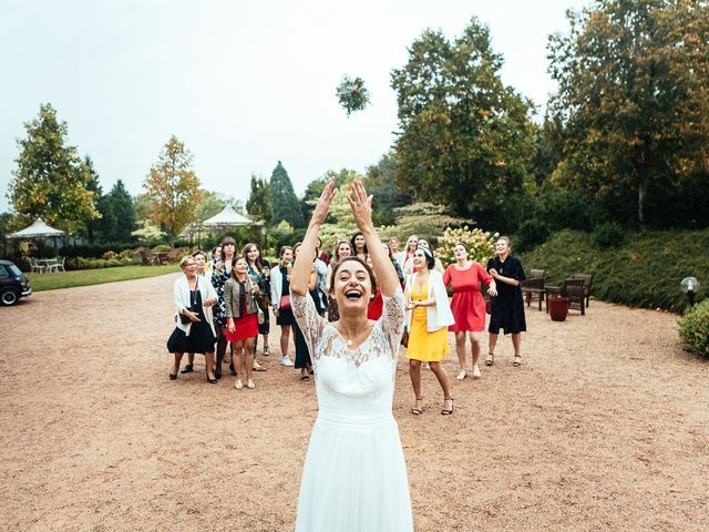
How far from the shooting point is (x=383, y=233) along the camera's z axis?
27781 millimetres

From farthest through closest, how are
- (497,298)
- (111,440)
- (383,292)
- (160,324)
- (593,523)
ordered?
(160,324)
(497,298)
(111,440)
(593,523)
(383,292)

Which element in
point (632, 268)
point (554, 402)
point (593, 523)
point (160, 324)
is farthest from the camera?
point (632, 268)

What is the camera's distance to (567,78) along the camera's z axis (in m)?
21.2

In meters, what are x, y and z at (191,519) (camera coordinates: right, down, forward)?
(-1.31, 2.03, 4.23)

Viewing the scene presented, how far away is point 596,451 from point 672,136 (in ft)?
58.2

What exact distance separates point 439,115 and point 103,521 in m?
27.4

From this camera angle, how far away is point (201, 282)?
8.34 meters

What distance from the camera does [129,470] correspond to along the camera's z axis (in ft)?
17.0

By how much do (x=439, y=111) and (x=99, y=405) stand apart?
25430 millimetres

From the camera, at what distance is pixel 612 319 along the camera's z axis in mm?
14172

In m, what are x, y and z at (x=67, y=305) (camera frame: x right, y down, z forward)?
(-9.81, 1.34, 18.05)

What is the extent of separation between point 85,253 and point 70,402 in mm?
35539

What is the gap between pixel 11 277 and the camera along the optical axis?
18.5 metres

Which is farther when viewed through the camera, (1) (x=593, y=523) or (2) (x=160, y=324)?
(2) (x=160, y=324)

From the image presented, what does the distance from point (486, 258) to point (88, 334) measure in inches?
503

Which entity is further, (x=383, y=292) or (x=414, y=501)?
(x=414, y=501)

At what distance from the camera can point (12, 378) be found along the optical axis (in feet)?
29.2

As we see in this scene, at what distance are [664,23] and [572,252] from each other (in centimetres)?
871

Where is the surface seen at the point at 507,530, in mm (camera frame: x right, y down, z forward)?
(1157, 1992, 3986)

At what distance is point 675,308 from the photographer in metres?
14.9

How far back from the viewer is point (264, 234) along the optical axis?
135 ft

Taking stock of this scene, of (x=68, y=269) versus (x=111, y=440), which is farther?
(x=68, y=269)
